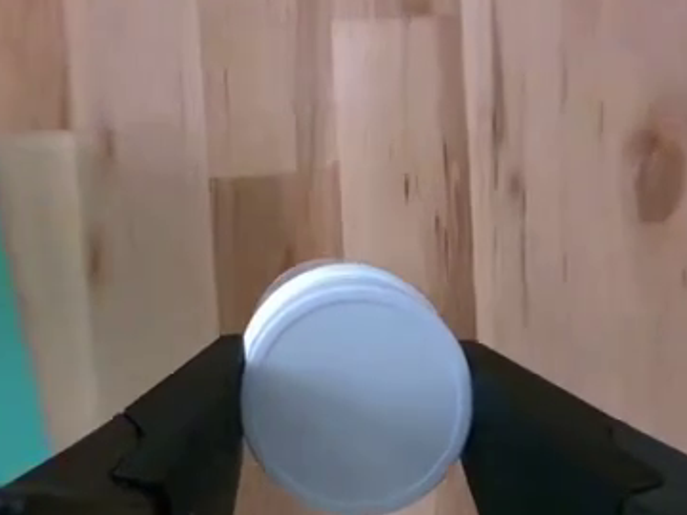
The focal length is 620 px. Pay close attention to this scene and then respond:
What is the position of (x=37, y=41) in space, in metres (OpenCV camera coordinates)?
(-0.104, -0.073, 0.202)

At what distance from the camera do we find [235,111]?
0.209 m

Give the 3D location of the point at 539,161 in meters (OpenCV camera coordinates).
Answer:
(0.067, -0.033, 0.219)

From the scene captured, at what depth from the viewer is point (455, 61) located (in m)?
0.215

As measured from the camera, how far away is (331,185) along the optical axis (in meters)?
0.213

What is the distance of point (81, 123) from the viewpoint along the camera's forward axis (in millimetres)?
205

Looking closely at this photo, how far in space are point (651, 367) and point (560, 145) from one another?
0.279ft

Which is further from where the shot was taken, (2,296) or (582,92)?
(582,92)

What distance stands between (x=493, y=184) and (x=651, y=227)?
58 millimetres

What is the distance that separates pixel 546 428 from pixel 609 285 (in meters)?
0.162

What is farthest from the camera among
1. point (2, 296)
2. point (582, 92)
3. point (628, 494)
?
point (582, 92)

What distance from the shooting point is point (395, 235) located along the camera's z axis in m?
0.216

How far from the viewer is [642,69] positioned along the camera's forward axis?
22.0 centimetres

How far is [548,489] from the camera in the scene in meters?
0.075

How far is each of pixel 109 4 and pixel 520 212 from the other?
15.7 cm

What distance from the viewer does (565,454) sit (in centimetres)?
7.1

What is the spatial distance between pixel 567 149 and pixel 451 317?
0.071m

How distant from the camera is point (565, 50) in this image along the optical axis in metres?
0.218

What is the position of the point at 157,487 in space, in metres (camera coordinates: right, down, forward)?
(-0.018, 0.022, 0.058)

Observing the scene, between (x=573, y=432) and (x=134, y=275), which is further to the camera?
(x=134, y=275)

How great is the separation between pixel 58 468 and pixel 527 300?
0.608ft

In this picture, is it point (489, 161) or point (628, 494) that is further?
point (489, 161)

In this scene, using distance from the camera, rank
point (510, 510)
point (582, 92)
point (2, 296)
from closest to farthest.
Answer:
point (510, 510)
point (2, 296)
point (582, 92)
